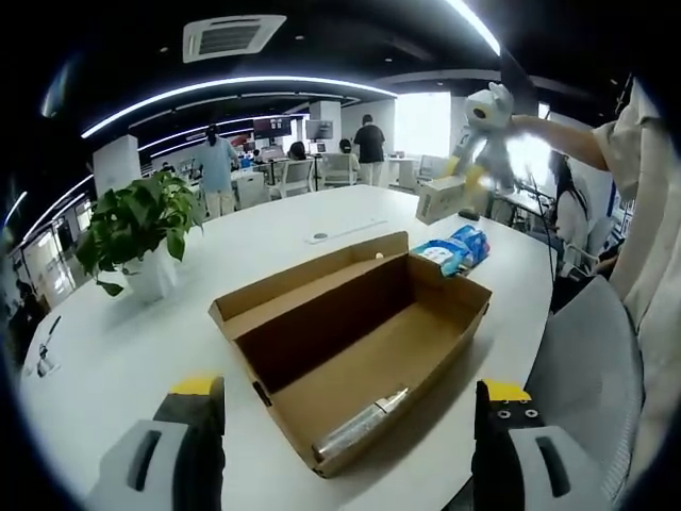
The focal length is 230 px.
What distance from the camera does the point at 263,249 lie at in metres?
0.582

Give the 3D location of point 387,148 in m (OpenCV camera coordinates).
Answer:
(0.881, -3.130, 4.727)

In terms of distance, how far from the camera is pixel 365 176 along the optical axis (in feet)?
11.125

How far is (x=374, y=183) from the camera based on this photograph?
353.4cm

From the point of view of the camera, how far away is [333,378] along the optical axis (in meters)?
0.263

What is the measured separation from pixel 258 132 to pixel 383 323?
326.8 cm

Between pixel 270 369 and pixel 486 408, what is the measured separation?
9.63 inches

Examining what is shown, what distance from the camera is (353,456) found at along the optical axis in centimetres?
17.0

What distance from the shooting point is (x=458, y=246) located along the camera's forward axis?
0.476 meters

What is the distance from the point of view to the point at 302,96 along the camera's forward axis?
13.274ft

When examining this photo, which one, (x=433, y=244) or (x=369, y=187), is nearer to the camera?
(x=433, y=244)

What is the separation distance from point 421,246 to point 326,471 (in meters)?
0.463

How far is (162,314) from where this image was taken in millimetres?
353

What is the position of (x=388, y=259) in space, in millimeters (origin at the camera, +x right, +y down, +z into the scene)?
(57, -29, 339)

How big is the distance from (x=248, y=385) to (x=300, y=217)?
65.7cm

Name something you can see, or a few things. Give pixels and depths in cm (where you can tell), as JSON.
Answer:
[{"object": "brown cardboard shoe box", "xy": [351, 351], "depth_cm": 29.9}, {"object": "grey chair", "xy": [591, 362]}, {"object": "round table port", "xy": [319, 235], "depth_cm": 64.7}, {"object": "narrow white printed carton", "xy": [439, 198], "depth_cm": 28.8}, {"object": "white table", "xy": [128, 341]}, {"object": "potted green plant", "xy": [138, 229]}]

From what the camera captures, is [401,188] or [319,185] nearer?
[319,185]

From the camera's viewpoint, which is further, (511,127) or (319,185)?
(319,185)
